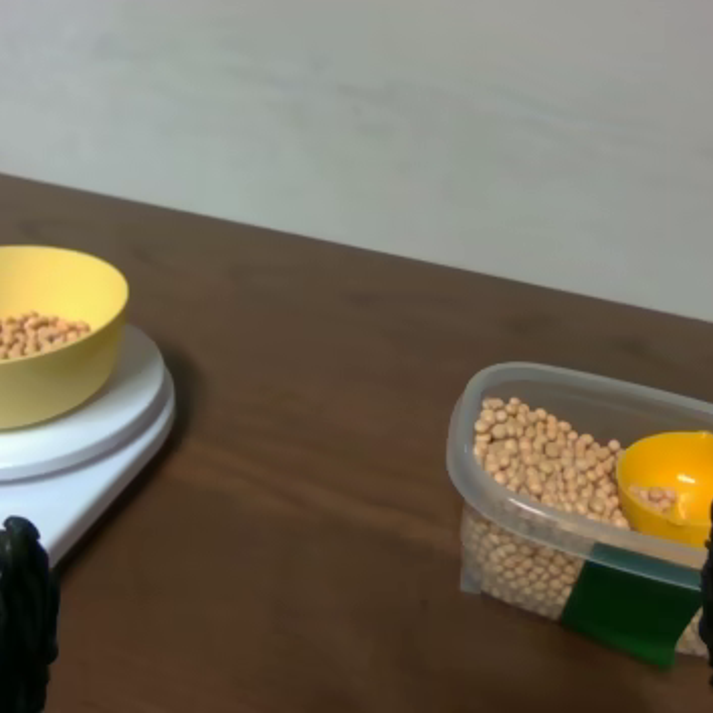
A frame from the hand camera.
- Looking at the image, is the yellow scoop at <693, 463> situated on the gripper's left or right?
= right
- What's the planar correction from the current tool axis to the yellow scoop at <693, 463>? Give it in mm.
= 160 to the right; 112 down
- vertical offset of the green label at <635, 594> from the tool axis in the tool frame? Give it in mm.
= 126 down
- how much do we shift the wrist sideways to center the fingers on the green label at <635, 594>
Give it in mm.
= 108 to the right
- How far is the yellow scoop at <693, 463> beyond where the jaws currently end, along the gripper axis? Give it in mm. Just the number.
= 193
